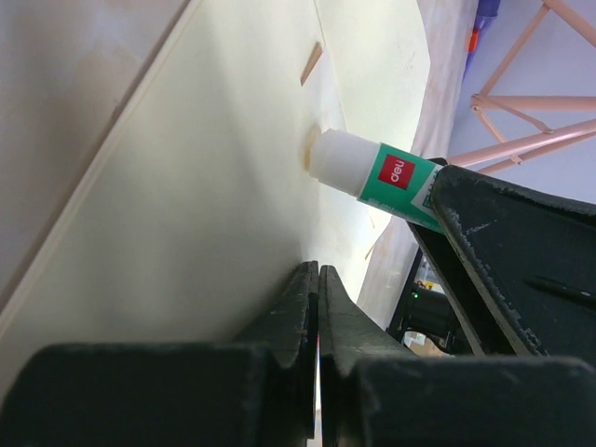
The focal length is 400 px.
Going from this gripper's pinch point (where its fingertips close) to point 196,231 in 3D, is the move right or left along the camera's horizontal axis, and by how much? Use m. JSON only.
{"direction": "left", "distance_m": 0.028}

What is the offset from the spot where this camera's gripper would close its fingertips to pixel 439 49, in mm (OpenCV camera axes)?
(108, -160, 171)

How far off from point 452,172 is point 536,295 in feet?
0.128

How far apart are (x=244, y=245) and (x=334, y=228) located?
75mm

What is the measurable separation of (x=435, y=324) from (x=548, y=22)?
45.6 centimetres

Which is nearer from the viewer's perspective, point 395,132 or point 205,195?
point 205,195

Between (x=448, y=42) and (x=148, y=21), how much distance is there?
36.7cm

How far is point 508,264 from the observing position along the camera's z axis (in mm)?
103

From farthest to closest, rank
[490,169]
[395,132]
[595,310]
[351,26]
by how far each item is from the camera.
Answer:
[490,169]
[395,132]
[351,26]
[595,310]

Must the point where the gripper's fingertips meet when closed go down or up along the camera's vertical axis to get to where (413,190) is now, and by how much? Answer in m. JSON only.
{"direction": "up", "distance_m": 0.029}

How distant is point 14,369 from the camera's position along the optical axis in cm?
5.8

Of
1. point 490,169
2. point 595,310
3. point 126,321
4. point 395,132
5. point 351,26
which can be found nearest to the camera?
point 126,321

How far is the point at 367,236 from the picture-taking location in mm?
239

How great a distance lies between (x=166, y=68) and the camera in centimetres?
6.7

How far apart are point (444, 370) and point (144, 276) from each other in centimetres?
5.9

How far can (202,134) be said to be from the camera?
0.079 m

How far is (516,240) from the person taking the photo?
10.4 centimetres

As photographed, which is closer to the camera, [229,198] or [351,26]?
[229,198]

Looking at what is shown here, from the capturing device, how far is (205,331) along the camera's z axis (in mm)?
99

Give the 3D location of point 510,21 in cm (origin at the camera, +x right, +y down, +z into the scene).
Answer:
(30.9, -29.3, 56.6)

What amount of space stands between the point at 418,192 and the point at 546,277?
40 mm

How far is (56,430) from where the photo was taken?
0.100 ft

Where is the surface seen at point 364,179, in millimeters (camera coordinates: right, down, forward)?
(20, -13, 119)

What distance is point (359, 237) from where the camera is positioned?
0.223m

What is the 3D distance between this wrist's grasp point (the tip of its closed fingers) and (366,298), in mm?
162

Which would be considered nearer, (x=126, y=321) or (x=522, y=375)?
(x=522, y=375)

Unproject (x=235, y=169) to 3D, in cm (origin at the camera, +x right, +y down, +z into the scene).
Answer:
(-1.4, -1.2, 9.3)
